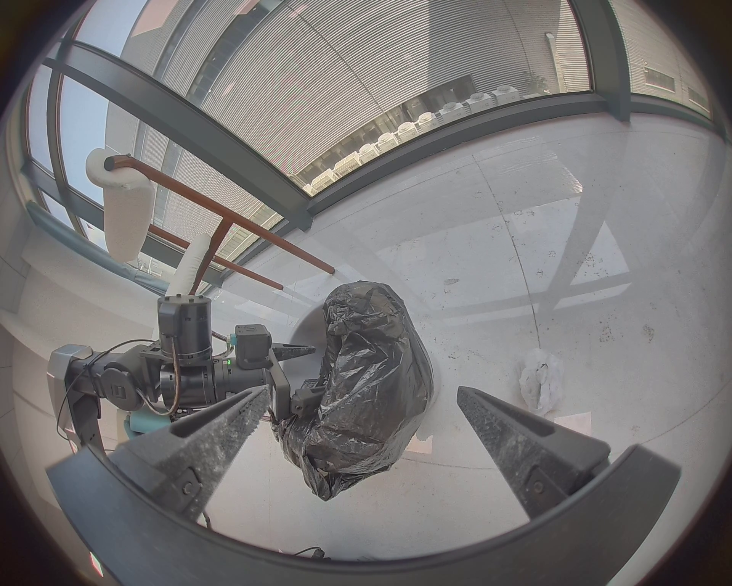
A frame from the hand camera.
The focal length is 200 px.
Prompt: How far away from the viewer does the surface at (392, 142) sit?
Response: 69.8 cm.

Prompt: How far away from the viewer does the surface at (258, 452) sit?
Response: 58.3 cm.

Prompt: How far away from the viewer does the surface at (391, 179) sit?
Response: 75.2 cm.

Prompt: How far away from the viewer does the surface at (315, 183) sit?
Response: 91.6 cm.

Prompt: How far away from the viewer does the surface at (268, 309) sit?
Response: 90.7 cm.

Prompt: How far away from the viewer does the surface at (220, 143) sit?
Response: 56.7 cm.

